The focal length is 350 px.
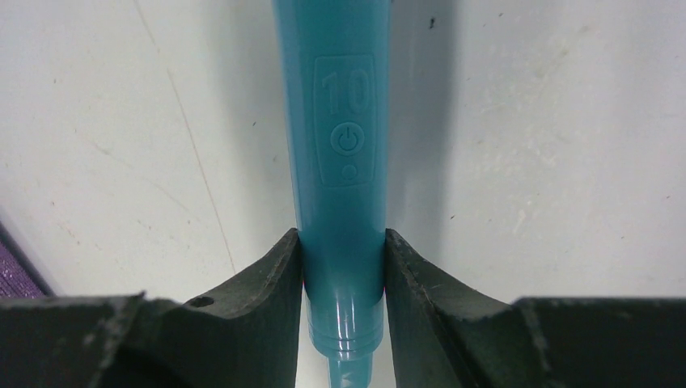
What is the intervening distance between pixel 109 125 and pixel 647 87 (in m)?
0.254

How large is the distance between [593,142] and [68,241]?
0.324 meters

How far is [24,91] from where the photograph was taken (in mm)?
204

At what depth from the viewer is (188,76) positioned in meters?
0.171

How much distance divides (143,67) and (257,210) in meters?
0.093

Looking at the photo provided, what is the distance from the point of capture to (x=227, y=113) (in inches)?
6.82

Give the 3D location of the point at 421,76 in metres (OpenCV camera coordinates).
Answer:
(0.031, -0.049, 0.142)

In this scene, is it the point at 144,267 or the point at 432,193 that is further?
the point at 144,267

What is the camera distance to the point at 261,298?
0.074 meters

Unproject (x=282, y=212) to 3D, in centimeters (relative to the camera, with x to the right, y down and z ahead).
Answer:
(-3.4, 0.9, 18.8)

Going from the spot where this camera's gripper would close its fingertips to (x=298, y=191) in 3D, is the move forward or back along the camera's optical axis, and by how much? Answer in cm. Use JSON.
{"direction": "back", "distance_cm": 3.1}

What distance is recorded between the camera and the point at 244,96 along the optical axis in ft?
0.548

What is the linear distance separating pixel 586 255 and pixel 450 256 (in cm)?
5.8

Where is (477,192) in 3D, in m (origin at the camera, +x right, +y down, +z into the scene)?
(0.059, -0.001, 0.155)

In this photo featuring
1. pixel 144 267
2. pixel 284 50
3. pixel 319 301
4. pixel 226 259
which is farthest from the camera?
pixel 144 267

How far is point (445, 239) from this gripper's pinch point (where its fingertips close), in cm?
5.3

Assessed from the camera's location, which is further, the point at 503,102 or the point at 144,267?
the point at 144,267

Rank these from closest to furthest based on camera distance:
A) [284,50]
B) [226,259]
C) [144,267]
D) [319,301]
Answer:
[284,50] < [319,301] < [226,259] < [144,267]

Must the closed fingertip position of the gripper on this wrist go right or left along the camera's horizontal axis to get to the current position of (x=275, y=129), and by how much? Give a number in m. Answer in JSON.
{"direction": "left", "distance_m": 0.034}

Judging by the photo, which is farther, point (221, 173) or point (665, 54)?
point (221, 173)

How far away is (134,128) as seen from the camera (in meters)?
0.193

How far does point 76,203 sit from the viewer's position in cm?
23.1

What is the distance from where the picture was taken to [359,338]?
0.439 feet

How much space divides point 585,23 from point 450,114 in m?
0.054

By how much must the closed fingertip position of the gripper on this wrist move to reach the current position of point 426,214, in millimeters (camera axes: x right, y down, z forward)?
(39, -8, 17)

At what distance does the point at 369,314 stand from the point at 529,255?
8.3 centimetres

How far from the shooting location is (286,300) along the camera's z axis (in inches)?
3.74
